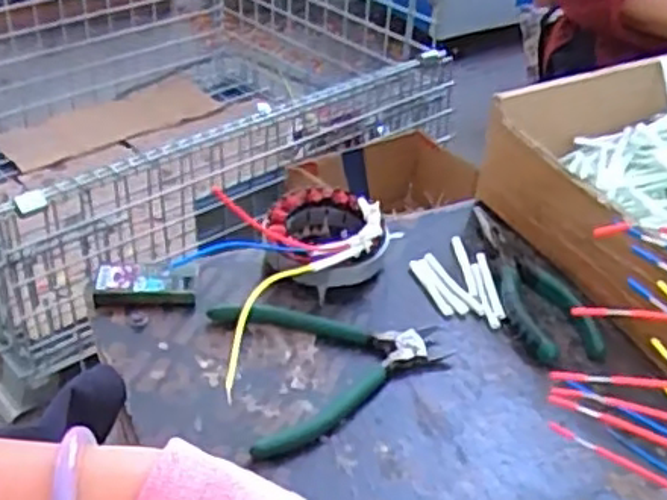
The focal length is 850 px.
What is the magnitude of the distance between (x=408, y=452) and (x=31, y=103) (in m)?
1.48

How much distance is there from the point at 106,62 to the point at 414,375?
1.36 m

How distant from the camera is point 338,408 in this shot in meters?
0.50

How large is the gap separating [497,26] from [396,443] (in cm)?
188.1

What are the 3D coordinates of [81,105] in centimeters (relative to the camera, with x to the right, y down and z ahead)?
(-51.3, -29.5, 171.3)

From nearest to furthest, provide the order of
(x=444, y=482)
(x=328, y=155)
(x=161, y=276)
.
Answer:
(x=444, y=482)
(x=161, y=276)
(x=328, y=155)

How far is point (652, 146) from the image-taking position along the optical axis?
0.68m

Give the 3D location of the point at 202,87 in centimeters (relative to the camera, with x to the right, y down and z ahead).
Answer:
(-27.9, -34.7, 180.0)

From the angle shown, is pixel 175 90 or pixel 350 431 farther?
pixel 175 90

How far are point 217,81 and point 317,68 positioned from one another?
0.24 metres

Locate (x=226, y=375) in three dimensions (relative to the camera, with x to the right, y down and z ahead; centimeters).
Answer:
(-6.5, 7.6, 51.8)

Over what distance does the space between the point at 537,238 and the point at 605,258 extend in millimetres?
54

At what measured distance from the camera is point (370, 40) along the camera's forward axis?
1.66 metres

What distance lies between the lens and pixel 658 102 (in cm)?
71.1

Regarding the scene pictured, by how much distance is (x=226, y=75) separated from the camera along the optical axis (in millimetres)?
1802

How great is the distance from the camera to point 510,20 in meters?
2.18

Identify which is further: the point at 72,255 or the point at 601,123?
the point at 72,255

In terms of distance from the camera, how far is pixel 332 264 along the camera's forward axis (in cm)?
56.1

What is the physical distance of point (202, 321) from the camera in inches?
21.96

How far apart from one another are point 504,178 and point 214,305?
0.795 ft

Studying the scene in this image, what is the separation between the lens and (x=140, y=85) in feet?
5.77

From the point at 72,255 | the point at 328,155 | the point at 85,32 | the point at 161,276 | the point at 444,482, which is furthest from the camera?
the point at 85,32

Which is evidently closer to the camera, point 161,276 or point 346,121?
point 161,276
